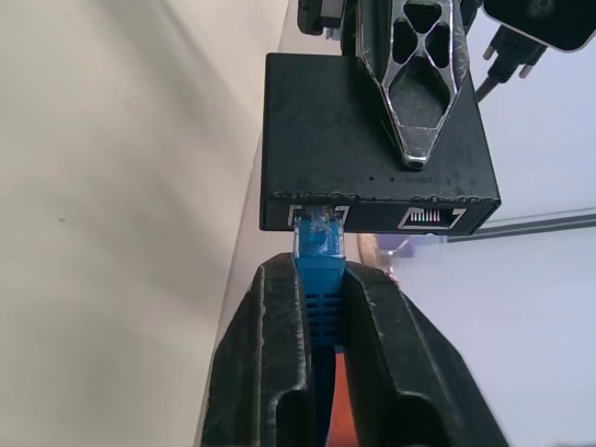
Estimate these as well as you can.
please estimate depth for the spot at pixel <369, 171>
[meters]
0.10

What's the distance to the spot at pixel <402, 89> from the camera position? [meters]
0.10

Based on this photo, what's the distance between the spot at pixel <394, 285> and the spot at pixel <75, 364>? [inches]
7

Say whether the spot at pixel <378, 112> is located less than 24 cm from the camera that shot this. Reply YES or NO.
YES

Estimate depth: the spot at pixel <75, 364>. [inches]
7

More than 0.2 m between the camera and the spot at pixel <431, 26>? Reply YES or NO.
NO

